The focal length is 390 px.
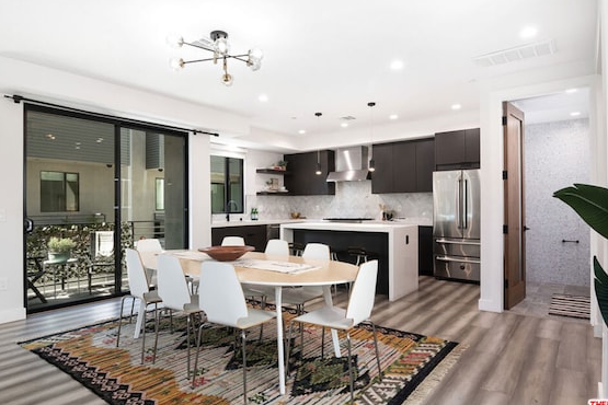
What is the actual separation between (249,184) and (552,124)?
532 centimetres

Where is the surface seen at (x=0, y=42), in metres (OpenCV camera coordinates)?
(-2.70, -1.43, 3.33)

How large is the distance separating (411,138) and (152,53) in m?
4.74

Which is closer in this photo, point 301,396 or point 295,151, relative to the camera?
point 301,396

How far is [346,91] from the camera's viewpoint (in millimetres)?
4998

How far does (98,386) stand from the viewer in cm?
255

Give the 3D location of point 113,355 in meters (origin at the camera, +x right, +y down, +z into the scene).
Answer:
(-1.56, 1.25, 3.10)

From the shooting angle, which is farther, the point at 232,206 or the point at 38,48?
the point at 232,206

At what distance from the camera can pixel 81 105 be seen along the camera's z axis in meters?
4.51

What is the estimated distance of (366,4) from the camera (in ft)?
9.29

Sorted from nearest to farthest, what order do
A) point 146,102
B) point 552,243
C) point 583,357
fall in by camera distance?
point 583,357
point 146,102
point 552,243

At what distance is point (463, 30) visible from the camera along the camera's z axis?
3.28 metres

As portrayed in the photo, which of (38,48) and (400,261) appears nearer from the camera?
(38,48)

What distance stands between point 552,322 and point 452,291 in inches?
60.4

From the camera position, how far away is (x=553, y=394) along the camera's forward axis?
8.33 ft

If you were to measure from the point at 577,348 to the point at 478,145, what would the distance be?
3.49 meters

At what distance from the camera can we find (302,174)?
27.8 feet

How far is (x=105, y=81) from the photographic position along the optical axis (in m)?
4.43

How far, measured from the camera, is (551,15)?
308 centimetres

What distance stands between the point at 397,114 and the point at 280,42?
3337 mm

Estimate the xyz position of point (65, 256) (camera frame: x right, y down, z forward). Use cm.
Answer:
(-300, 68, 472)

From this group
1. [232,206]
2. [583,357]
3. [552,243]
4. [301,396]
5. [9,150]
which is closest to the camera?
[301,396]

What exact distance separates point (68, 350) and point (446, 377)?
300cm
